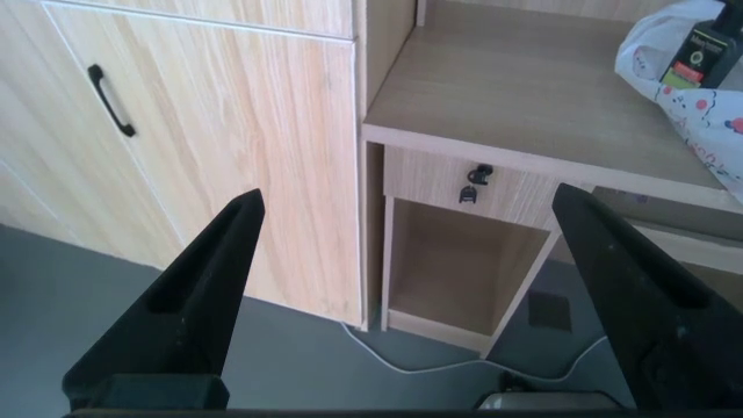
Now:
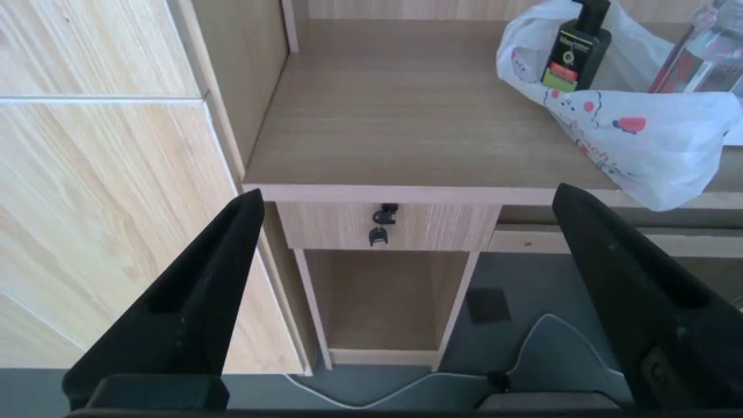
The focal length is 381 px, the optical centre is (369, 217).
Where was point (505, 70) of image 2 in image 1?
[623, 65]
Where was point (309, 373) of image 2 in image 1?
[365, 328]
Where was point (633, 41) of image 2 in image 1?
out of view
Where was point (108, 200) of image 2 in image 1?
[252, 120]
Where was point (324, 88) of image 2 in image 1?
[442, 59]
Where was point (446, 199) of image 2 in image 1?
[541, 169]
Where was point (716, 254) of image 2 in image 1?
out of view
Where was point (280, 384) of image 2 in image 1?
[336, 333]
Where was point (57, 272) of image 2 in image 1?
[193, 179]
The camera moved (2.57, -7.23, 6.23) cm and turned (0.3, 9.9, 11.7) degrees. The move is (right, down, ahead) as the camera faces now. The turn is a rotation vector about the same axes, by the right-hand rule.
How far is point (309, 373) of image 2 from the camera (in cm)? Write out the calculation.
Same point in image 1: (365, 328)
Lens distortion: small
Without the rotation = (365, 328) rotated by (-0.3, -9.9, -11.7) degrees = (322, 337)
Disparity in y = 337 - 373 = -36 px
Pixels from centre = 337 - 217 = 120 px
Depth = (focal length * move down - pixels from centre * move ahead) / disparity = (381 * (-7.23) - 120 * 6.23) / (-36) = (-2754.63 - 747.6) / (-36) = -3502.23 / (-36) = 97.3 cm
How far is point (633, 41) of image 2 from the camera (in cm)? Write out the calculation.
Same point in image 1: out of view, so can't triangulate
Estimated depth ≈ 52.4 cm
